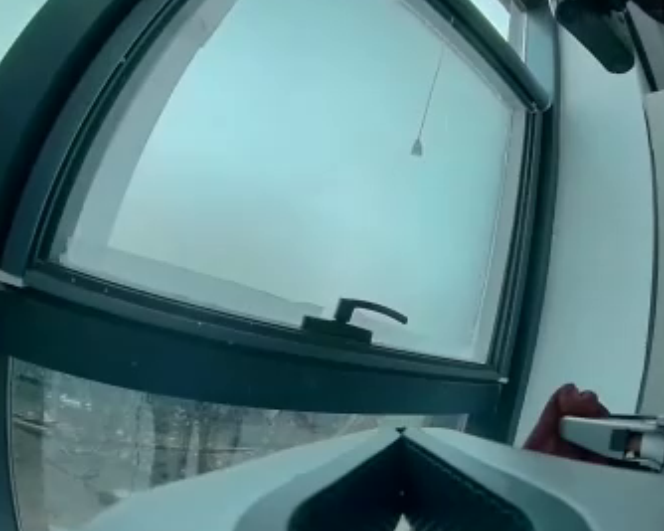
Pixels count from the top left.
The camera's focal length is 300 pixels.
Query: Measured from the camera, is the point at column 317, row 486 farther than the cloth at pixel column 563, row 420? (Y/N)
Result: N
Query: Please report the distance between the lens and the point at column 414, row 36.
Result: Roughly 57.9 centimeters from the viewpoint.
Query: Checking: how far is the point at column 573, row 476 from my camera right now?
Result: I'd estimate 5.2 centimeters.
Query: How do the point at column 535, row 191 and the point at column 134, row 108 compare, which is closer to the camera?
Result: Should be the point at column 134, row 108.
